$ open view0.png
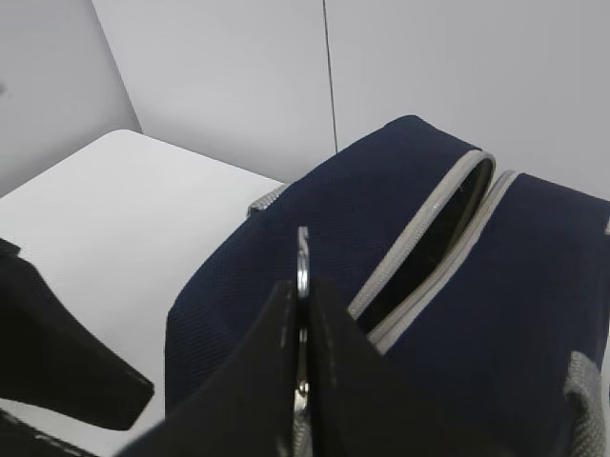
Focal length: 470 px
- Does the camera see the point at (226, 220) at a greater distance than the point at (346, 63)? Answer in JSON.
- {"answer": true}
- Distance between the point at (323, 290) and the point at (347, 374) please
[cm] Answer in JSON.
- {"answer_cm": 3.3}
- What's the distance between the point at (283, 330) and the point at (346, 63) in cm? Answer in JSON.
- {"answer_cm": 43.9}
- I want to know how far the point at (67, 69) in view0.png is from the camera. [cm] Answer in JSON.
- {"answer_cm": 72.8}
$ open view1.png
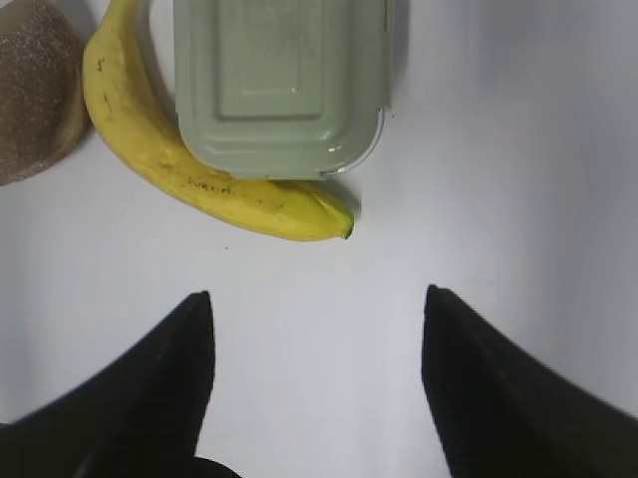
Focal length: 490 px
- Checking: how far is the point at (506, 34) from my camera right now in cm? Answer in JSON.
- {"answer_cm": 25.5}
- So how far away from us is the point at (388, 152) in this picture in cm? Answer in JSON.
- {"answer_cm": 27.6}
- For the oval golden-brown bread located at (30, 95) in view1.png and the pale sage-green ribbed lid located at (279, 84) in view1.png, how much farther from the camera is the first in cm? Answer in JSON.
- {"answer_cm": 4.6}
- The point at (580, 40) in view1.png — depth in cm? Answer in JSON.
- {"answer_cm": 24.7}
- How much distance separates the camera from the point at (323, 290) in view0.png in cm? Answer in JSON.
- {"answer_cm": 10.8}
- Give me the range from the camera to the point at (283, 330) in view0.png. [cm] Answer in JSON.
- {"answer_cm": 9.0}
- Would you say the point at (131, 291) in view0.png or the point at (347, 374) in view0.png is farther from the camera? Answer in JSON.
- {"answer": "point at (131, 291) in view0.png"}
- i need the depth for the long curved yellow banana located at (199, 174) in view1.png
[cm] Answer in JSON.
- {"answer_cm": 26.6}
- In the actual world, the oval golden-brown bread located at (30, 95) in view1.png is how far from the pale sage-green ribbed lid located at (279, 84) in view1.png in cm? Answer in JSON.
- {"answer_cm": 14.9}
